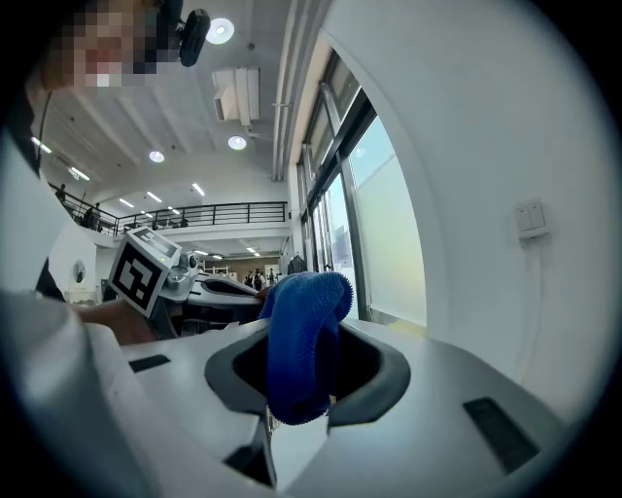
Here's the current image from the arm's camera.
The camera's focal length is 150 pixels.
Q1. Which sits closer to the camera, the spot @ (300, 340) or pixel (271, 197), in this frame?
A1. the spot @ (300, 340)

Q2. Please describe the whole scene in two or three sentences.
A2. A fisheye view shows a folded blue cloth at the dark-edged opening of a grey gripper, with a black-and-white square marker on a device behind it. A person with a pixelated face is at the upper left, and tall windows and a white wall with a switch are on the right. In the background is a spacious interior with a railed upper level and ceiling lights.

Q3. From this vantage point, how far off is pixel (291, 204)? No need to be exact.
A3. 4.1 meters

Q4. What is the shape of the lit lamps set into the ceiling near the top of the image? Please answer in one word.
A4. Round

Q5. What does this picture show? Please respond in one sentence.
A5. The picture shows a blue textured cloth held at a grey and black gripper inside a large, bright room with tall windows and an upper balcony.

